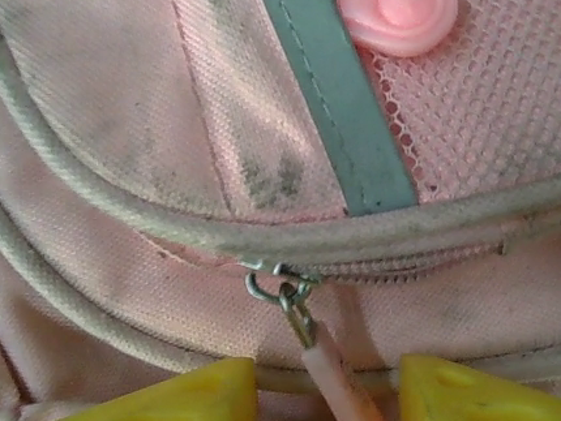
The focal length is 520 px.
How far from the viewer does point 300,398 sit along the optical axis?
95 millimetres

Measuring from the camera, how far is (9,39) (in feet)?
0.317

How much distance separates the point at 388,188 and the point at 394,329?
25 millimetres

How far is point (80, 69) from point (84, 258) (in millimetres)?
35

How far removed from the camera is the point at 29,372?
0.353ft

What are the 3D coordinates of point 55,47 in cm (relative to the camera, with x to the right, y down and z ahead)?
(-4.2, -3.0, 9.7)

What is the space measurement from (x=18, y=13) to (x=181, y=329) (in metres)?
0.066

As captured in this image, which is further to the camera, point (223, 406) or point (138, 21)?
point (138, 21)

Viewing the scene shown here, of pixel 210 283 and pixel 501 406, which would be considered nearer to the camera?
pixel 501 406

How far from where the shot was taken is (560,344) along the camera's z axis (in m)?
0.081

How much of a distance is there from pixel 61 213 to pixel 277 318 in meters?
0.046

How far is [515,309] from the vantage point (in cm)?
8.4

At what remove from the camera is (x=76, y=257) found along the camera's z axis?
100 mm

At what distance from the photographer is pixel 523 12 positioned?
0.080 m

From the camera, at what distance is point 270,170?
9.6 centimetres

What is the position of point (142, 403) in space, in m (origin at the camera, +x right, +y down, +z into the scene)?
(-0.019, 0.027, 0.075)
